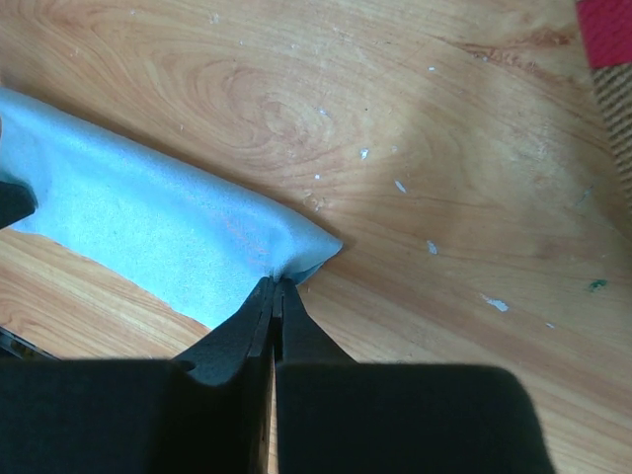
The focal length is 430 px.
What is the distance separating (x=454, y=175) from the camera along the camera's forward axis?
117mm

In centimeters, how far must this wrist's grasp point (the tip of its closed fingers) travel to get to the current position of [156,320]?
6.7

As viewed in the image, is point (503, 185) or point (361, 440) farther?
point (503, 185)

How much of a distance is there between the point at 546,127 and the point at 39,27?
0.158 m

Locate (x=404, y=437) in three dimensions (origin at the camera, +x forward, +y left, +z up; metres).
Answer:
(0.030, -0.006, -0.014)

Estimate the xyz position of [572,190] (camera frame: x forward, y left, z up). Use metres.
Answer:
(0.110, -0.065, 0.012)

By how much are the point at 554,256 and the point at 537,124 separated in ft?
0.121

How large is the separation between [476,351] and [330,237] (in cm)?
6.0

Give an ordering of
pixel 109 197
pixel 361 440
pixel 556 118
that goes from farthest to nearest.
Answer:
pixel 109 197
pixel 556 118
pixel 361 440

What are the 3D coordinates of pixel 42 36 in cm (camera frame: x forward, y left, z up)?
(13.7, 9.2, 6.8)

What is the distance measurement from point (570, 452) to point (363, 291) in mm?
88

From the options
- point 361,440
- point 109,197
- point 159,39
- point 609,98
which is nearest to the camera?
point 361,440

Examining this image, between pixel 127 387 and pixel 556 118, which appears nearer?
pixel 127 387

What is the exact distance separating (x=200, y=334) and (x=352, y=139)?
10.5 cm

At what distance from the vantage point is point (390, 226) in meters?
0.129

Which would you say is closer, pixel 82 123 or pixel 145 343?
pixel 82 123

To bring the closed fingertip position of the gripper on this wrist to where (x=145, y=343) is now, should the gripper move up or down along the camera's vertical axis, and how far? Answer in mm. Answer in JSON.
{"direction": "down", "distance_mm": 30}

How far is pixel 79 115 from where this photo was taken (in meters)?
0.147

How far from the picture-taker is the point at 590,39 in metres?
0.061

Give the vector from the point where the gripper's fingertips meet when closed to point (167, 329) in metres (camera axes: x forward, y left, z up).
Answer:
(0.033, 0.051, -0.022)

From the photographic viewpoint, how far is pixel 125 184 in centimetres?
14.7

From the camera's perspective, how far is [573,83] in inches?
3.95

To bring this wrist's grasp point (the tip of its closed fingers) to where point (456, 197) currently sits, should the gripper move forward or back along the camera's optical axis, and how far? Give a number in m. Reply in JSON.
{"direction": "back", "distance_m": 0.029}

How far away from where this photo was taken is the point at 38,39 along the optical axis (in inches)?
5.43

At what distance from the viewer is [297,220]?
0.133 meters

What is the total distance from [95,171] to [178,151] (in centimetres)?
3.5

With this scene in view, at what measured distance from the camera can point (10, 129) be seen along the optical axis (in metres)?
0.152
